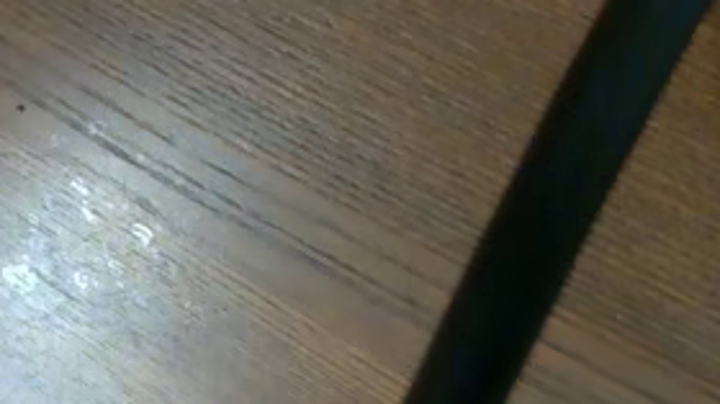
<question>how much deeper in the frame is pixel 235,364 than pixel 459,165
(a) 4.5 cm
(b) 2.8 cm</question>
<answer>(a)</answer>
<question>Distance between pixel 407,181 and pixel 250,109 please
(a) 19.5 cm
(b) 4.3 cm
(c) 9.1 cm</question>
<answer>(b)</answer>
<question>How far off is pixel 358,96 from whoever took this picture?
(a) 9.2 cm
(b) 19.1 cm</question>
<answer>(b)</answer>
